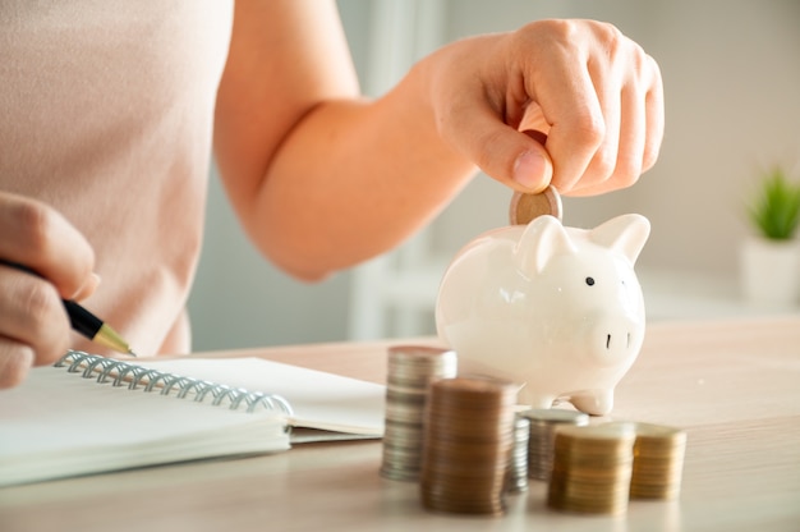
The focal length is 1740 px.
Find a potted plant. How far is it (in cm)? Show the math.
Position in the image: (773, 242)
Edges: (769, 305), (777, 168)
Span in the image = sqrt((777 - 769)^2 + (305 - 168)^2) = 137 px
Actual span: about 15.3 cm
Distance from the camera = focal length * actual span / span in the image = 1740 * 15.3 / 137 = 194.3 cm
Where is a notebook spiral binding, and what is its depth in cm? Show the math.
Position in the image: (168, 384)
Edges: (58, 361), (290, 409)
Span in the image = sqrt((290 - 58)^2 + (409 - 361)^2) = 237 px
Actual span: about 10.0 cm
Distance from the camera = focal length * actual span / span in the image = 1740 * 10.0 / 237 = 73.4 cm
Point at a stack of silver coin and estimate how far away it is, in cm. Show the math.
Position in the image: (410, 404)
Edges: (394, 478), (423, 345)
Span in the image = sqrt((423 - 394)^2 + (478 - 345)^2) = 136 px
Actual span: about 5.0 cm
Distance from the camera = focal length * actual span / span in the image = 1740 * 5.0 / 136 = 64.0 cm
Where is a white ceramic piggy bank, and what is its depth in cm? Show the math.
Position in the image: (548, 307)
Edges: (436, 310), (643, 307)
Span in the image = sqrt((643 - 436)^2 + (310 - 307)^2) = 207 px
Actual span: about 8.7 cm
Distance from the camera = focal length * actual span / span in the image = 1740 * 8.7 / 207 = 73.1 cm
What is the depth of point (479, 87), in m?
0.82
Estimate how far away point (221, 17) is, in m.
1.04
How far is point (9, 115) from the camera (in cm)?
92.0
